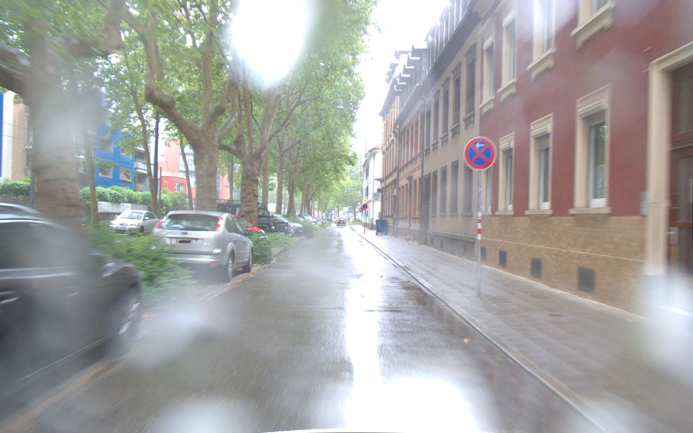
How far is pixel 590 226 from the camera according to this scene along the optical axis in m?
10.5

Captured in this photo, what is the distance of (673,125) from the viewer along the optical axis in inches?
323

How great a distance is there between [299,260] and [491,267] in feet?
21.2

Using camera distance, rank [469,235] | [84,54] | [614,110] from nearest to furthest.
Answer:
[614,110] < [84,54] < [469,235]

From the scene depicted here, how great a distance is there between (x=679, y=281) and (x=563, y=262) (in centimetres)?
357

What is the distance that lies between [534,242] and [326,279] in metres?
4.87

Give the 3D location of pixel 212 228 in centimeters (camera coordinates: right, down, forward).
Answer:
(-295, 30, 1228)

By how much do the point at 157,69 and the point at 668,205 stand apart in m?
15.6

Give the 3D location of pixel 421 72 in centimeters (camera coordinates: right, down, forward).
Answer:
(128, -249, 1080)

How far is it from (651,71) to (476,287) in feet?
17.2

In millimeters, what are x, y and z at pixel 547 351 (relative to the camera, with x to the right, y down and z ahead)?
(2172, 1478, 6497)

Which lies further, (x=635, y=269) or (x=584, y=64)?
(x=584, y=64)

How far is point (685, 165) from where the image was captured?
8.00 metres

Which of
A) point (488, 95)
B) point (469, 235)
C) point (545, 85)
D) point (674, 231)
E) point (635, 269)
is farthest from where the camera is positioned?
point (469, 235)

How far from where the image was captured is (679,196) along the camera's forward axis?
8.10 m

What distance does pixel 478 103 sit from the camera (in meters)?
19.5

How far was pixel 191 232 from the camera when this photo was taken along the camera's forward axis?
40.0ft

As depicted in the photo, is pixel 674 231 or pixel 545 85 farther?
pixel 545 85

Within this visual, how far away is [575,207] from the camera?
11.0 metres

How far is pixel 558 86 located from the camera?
12.1 meters

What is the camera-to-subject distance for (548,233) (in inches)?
490

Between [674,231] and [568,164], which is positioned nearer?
[674,231]

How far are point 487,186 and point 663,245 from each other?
400 inches
